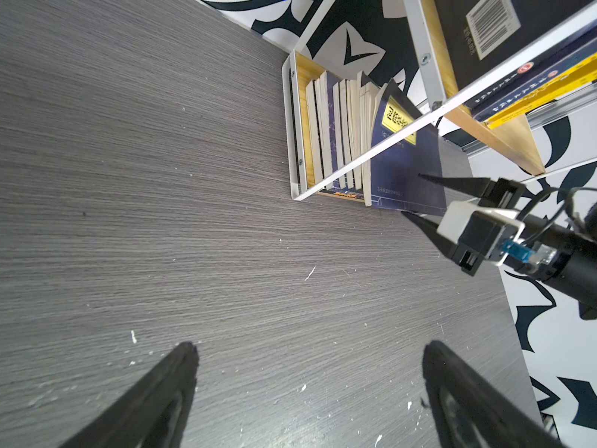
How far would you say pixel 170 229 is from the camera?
0.24 meters

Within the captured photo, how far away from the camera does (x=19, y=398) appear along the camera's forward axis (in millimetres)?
173

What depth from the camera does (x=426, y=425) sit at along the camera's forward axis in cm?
37.0

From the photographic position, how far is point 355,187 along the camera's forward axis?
0.28m

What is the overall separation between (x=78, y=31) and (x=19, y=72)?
0.07m

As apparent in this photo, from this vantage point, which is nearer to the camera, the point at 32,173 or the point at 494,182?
the point at 32,173

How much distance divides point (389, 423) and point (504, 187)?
1.010ft

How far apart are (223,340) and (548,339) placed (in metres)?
0.86

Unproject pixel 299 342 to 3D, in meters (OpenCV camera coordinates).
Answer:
(0.003, 0.126, 0.290)

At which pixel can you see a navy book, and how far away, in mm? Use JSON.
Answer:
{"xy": [402, 171], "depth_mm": 319}

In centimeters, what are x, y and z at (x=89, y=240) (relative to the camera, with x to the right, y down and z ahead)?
(-16.7, 1.2, 20.9)

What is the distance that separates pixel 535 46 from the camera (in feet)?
0.41

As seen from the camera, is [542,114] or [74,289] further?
[542,114]

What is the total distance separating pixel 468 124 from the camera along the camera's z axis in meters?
0.20

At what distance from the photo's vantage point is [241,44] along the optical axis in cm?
34.8

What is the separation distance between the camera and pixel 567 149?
0.63 m

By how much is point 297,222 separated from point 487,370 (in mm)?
520

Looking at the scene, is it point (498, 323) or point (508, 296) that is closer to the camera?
point (498, 323)
